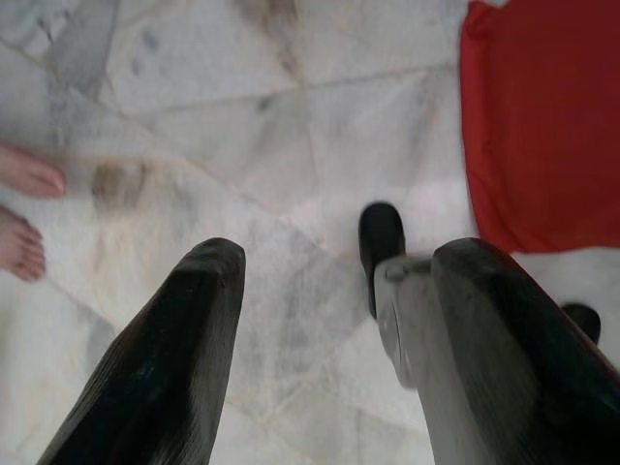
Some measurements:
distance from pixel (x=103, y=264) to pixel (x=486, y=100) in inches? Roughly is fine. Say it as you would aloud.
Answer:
twenty-seven inches
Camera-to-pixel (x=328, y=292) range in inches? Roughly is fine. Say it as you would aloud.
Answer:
twenty-five inches
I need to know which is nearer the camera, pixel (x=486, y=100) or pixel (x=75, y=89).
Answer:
pixel (x=486, y=100)
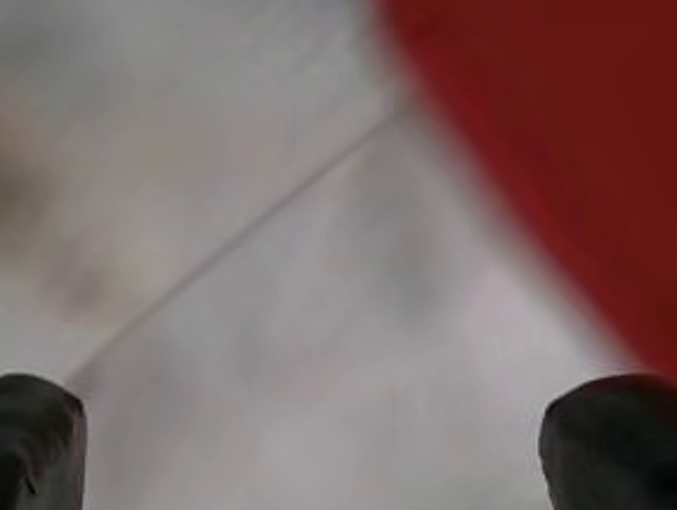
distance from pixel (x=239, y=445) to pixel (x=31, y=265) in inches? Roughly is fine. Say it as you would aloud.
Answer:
eight inches
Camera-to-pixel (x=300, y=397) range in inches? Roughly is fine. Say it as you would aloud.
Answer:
twenty-five inches
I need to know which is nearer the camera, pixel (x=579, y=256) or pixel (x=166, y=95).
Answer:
pixel (x=579, y=256)
